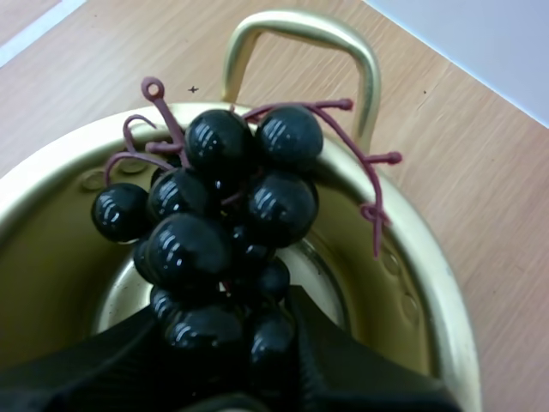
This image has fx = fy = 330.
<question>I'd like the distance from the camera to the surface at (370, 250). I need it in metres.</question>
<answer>Roughly 0.12 m.</answer>
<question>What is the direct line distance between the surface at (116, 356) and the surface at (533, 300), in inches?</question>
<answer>Roughly 7 in.</answer>
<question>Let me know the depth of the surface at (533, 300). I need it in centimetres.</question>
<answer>Approximately 16 cm.</answer>
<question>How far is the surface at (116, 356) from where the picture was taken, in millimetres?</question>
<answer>Roughly 67 mm.</answer>
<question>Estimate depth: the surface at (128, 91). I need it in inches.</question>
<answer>The camera is 8 in from the surface at (128, 91).</answer>
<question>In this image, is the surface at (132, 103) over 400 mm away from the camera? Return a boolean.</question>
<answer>false</answer>
